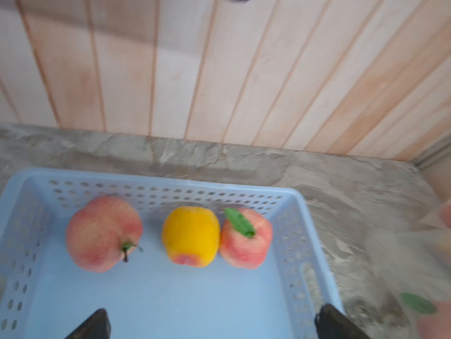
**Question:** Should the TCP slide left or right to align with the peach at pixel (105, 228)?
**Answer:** left

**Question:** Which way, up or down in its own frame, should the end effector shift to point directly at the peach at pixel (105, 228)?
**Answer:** down

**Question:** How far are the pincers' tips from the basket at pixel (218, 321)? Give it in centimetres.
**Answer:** 19.7

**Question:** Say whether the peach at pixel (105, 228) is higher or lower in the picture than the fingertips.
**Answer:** higher

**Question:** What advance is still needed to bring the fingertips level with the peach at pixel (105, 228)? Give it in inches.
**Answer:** 4.6

